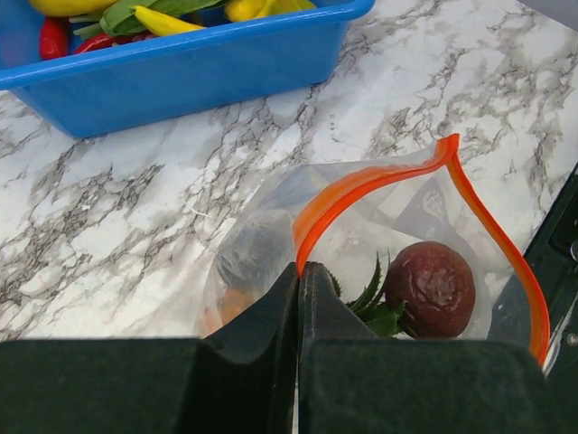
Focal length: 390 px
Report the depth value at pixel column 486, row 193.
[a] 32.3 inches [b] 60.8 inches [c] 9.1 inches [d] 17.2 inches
[d]
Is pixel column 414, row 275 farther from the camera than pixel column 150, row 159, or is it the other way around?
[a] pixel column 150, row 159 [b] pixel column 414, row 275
[a]
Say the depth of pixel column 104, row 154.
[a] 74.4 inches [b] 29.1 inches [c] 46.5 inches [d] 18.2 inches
[d]
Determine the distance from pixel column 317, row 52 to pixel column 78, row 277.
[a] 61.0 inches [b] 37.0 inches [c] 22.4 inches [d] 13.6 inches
[d]
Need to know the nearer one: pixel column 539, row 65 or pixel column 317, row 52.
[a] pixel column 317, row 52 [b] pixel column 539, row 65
[a]
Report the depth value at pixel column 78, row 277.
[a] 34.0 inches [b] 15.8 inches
[b]
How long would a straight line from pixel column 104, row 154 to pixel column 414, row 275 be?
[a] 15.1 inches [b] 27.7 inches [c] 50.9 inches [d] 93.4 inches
[a]
